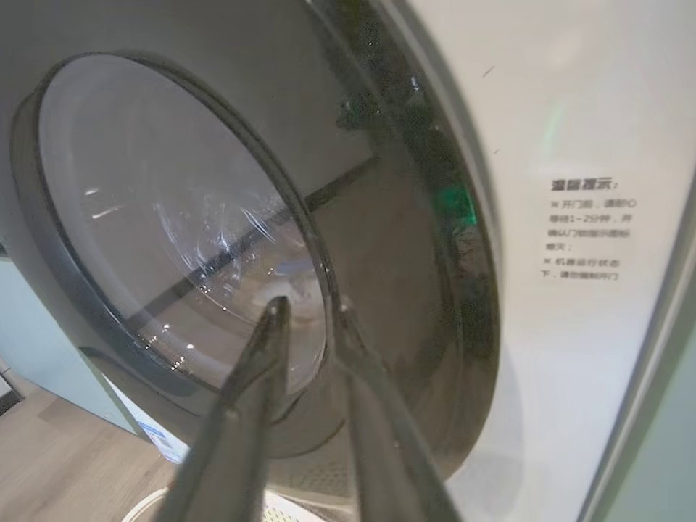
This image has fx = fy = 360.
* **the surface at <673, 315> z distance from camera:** 0.142 metres
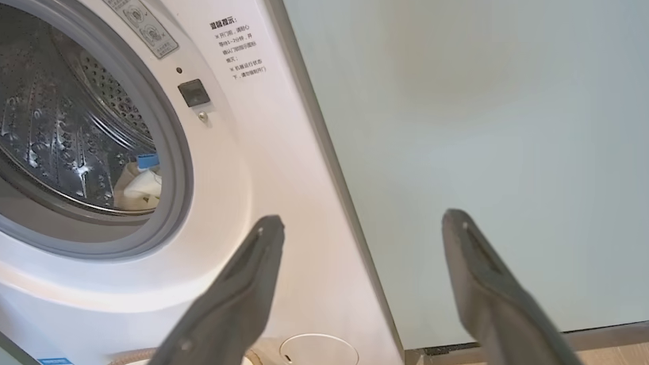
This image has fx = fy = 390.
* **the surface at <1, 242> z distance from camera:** 0.521 metres
